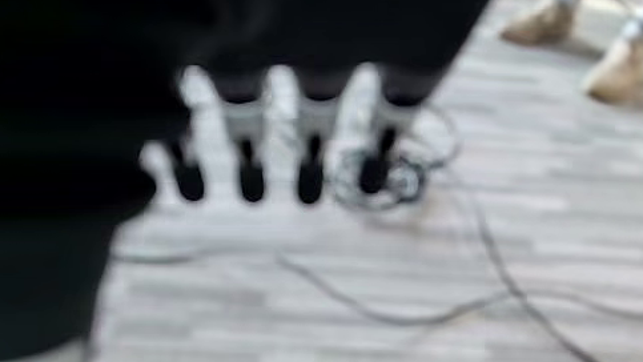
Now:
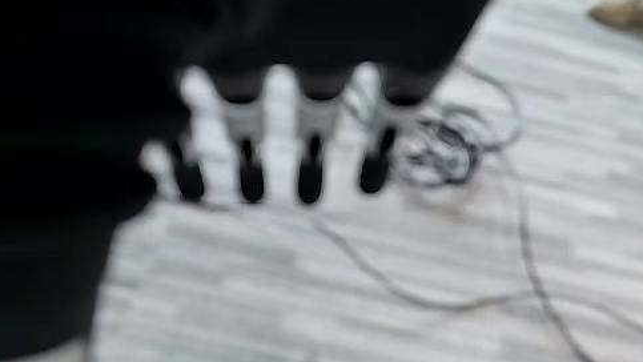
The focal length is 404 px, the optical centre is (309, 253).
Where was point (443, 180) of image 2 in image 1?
[397, 200]
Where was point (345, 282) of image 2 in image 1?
[320, 313]
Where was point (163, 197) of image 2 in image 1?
[119, 258]
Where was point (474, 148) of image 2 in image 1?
[419, 167]
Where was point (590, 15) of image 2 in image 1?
[501, 36]
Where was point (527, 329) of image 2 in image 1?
[509, 329]
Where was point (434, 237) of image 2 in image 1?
[401, 255]
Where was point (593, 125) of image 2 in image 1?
[527, 131]
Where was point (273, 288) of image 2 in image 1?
[246, 331]
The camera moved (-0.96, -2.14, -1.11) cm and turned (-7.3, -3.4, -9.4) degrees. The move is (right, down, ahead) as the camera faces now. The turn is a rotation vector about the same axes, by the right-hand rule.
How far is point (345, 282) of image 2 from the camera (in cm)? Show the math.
Match in image 1: (320, 313)
Lens distortion: small
Without the rotation = (320, 313) rotated by (7.3, 3.4, 9.4) degrees = (338, 264)
Shift in y = 264 - 282 = -18 px
Pixels from centre = 264 - 253 = 11 px
Depth = (focal length * move down - pixels from centre * move ahead) / shift = (404 * (-2.14) - 11 * (-1.11)) / (-18) = (-864.56 - (-12.21)) / (-18) = -852.35 / (-18) = 47.4 cm
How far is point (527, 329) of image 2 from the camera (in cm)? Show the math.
Match in image 1: (509, 329)
Lens distortion: small
Without the rotation = (509, 329) rotated by (7.3, 3.4, 9.4) degrees = (524, 312)
Shift in y = 312 - 329 = -17 px
Pixels from centre = 312 - 253 = 59 px
Depth = (focal length * move down - pixels from centre * move ahead) / shift = (404 * (-2.14) - 59 * (-1.11)) / (-17) = (-864.56 - (-65.49)) / (-17) = -799.07 / (-17) = 47.0 cm
